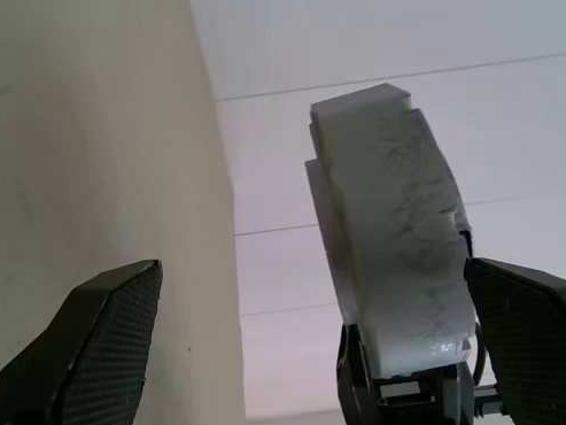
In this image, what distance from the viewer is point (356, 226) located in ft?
0.364

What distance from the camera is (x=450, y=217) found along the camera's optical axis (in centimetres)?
10.8

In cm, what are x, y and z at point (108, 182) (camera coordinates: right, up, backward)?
(-9.4, 1.6, -24.1)

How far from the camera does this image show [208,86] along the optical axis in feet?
2.112

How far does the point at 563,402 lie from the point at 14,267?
0.153m

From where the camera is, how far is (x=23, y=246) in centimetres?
15.3

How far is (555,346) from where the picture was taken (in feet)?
0.238

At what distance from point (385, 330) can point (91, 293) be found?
0.069 metres

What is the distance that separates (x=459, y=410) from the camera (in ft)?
0.642

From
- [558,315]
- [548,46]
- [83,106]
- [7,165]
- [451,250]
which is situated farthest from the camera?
[548,46]

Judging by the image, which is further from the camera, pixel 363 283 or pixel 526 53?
pixel 526 53

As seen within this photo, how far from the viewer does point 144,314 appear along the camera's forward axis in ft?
0.303

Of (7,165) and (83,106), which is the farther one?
(83,106)

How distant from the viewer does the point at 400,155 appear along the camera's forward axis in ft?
0.379

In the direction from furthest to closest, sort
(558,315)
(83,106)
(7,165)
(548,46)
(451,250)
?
(548,46) > (83,106) > (7,165) > (451,250) > (558,315)

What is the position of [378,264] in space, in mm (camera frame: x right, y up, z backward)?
(23, -13, -109)

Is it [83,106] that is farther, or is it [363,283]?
[83,106]

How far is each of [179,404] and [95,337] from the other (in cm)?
27.2

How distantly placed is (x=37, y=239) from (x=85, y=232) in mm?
43

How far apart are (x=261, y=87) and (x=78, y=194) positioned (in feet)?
1.619

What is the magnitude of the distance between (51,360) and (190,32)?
1.859 ft

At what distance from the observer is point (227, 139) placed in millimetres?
702

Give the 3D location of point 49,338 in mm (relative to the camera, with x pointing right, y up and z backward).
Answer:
(-35, -19, -65)
